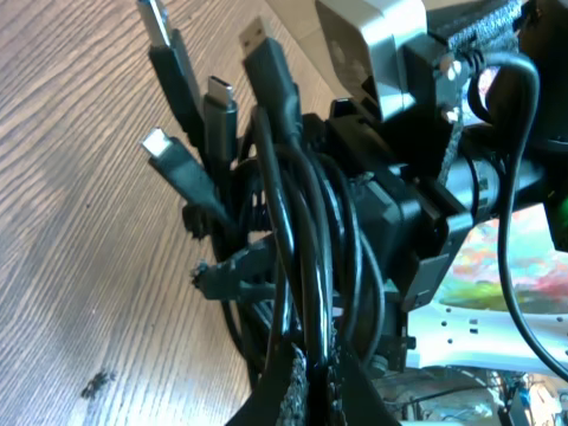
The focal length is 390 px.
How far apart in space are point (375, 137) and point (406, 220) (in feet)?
0.16

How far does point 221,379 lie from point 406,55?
0.39 m

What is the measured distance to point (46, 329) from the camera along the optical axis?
0.31 meters

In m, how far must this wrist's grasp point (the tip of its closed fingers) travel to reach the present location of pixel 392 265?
0.08

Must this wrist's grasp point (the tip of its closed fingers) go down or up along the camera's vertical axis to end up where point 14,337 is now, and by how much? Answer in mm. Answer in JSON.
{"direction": "down", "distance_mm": 57}

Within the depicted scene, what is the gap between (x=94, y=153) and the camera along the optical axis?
1.256 feet

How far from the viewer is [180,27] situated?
1.711 ft

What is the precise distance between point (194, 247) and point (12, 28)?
0.26 metres

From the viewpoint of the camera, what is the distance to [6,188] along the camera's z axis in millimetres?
321

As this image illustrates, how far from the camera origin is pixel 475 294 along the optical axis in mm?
1384

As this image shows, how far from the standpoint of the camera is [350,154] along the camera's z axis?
167 millimetres

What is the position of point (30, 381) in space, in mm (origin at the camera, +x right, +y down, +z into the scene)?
(-184, 123, 297)

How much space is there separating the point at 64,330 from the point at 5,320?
0.04 meters

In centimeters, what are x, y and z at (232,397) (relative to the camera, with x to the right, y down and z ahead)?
(-5.5, 20.0, 42.2)

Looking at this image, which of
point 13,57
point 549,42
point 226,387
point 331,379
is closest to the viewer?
point 331,379

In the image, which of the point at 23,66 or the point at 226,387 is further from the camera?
the point at 226,387

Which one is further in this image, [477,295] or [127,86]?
[477,295]

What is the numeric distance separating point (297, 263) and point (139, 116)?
15.37 inches

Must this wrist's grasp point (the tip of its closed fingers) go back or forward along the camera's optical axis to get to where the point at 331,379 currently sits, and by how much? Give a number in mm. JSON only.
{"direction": "back", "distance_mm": 27}

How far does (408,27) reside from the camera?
0.12 m

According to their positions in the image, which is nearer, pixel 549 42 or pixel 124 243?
pixel 549 42

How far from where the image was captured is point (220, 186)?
0.16m

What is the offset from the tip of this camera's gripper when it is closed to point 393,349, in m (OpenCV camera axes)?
(0.101, 0.103, 0.279)

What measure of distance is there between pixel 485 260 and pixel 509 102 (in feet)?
3.96

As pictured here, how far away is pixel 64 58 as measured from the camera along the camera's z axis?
0.39 meters

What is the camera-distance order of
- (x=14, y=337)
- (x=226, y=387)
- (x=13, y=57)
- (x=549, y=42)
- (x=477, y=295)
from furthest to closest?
(x=477, y=295)
(x=226, y=387)
(x=13, y=57)
(x=14, y=337)
(x=549, y=42)

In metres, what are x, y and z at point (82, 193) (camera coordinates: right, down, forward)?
(-0.181, -0.018, 0.364)
